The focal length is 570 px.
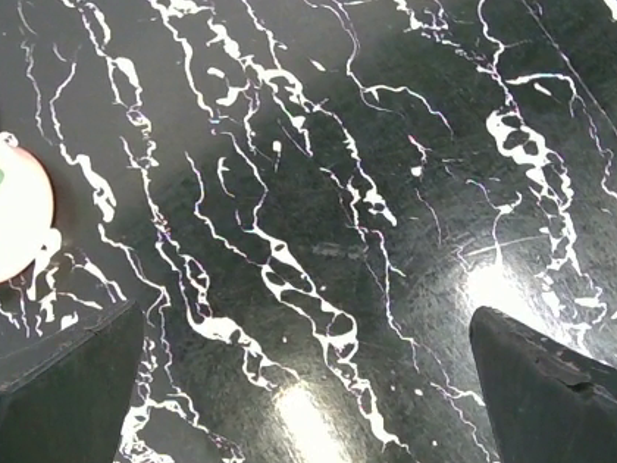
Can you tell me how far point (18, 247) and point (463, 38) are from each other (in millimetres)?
316

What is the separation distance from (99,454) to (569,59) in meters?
0.342

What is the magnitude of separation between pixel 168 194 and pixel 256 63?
104 mm

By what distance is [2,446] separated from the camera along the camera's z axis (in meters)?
0.083

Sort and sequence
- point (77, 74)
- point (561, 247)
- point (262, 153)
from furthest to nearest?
point (77, 74)
point (262, 153)
point (561, 247)

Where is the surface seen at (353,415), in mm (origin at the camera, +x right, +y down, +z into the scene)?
(27, 109, 336)

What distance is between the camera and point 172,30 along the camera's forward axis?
1.303ft

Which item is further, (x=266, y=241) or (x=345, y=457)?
(x=266, y=241)

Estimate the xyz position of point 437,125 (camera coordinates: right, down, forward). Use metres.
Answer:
(0.080, -0.065, 0.356)

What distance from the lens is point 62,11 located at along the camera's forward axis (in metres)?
0.415

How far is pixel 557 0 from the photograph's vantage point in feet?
1.166

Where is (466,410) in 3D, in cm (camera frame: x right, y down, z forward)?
(9.1, 10.3, 32.6)

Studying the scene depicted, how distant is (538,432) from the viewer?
0.350 feet

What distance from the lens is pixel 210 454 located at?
1.138 ft

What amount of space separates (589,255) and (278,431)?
0.692 feet

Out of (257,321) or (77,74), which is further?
(77,74)

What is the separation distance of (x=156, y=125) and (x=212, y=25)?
78 millimetres

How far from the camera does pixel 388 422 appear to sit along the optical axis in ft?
1.091

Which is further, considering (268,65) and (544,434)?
(268,65)

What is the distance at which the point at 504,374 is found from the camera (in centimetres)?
12.6

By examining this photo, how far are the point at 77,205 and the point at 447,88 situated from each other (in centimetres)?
25.5

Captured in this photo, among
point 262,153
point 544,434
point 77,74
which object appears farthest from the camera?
point 77,74

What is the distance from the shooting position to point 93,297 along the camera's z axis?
0.376m
